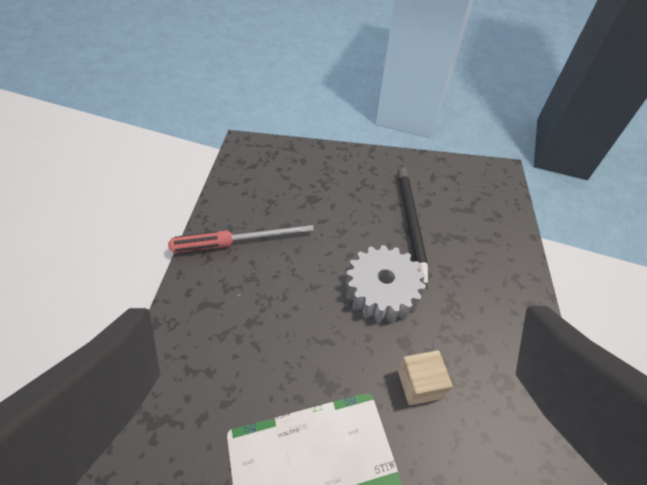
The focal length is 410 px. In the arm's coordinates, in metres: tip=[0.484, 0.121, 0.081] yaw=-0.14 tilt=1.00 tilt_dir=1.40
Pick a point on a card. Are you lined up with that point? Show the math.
Card: at (315, 448)
Spot straight below the gripper: (322, 456)
Error right in the image ≈ -0.004 m
Error up in the image ≈ 0.005 m
Image right, in the arm's axes = (cos(yaw), sin(yaw)) = (cos(-0.14), sin(-0.14)) = (0.990, -0.140)
Image up, in the arm's axes = (-sin(yaw), cos(yaw)) = (0.140, 0.990)
Move = error right × image right + error up × image up = -0.004 × (0.990, -0.140) + 0.005 × (0.140, 0.990) = (-0.003, 0.006) m
Goal = tip + move = (0.484, 0.121) + (-0.003, 0.006) = (0.481, 0.127) m
Length of the move = √((-0.003)² + 0.006²) = 0.007 m
Lined up (within 0.02 m)? 0.007 < 0.02, so yes
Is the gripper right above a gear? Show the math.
Gear: at (381, 294)
Spot straight below the gripper: (322, 456)
Error right in the image ≈ 0.038 m
Error up in the image ≈ 0.093 m
Image right, in the arm's axes = (cos(yaw), sin(yaw)) = (cos(-0.14), sin(-0.14)) = (0.990, -0.140)
Image up, in the arm's axes = (-sin(yaw), cos(yaw)) = (0.140, 0.990)
Move = error right × image right + error up × image up = 0.038 × (0.990, -0.140) + 0.093 × (0.140, 0.990) = (0.051, 0.087) m
Goal = tip + move = (0.484, 0.121) + (0.051, 0.087) = (0.535, 0.208) m
Length of the move = √(0.051² + 0.087²) = 0.101 m
Lined up (within 0.02 m)? 0.101 ≥ 0.02, so no
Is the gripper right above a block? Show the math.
Block: at (425, 377)
Spot straight below the gripper: (322, 456)
Error right in the image ≈ 0.057 m
Error up in the image ≈ 0.036 m
Image right, in the arm's axes = (cos(yaw), sin(yaw)) = (cos(-0.14), sin(-0.14)) = (0.990, -0.140)
Image up, in the arm's axes = (-sin(yaw), cos(yaw)) = (0.140, 0.990)
Move = error right × image right + error up × image up = 0.057 × (0.990, -0.140) + 0.036 × (0.140, 0.990) = (0.061, 0.028) m
Goal = tip + move = (0.484, 0.121) + (0.061, 0.028) = (0.545, 0.149) m
Length of the move = √(0.061² + 0.028²) = 0.067 m
Lined up (within 0.02 m)? 0.067 ≥ 0.02, so no
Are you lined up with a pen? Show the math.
Pen: at (412, 222)
Spot straight below the gripper: (322, 456)
Error right in the image ≈ 0.071 m
Error up in the image ≈ 0.164 m
Image right, in the arm's axes = (cos(yaw), sin(yaw)) = (cos(-0.14), sin(-0.14)) = (0.990, -0.140)
Image up, in the arm's axes = (-sin(yaw), cos(yaw)) = (0.140, 0.990)
Move = error right × image right + error up × image up = 0.071 × (0.990, -0.140) + 0.164 × (0.140, 0.990) = (0.093, 0.152) m
Goal = tip + move = (0.484, 0.121) + (0.093, 0.152) = (0.577, 0.273) m
Length of the move = √(0.093² + 0.152²) = 0.178 m
Lined up (within 0.02 m)? 0.178 ≥ 0.02, so no
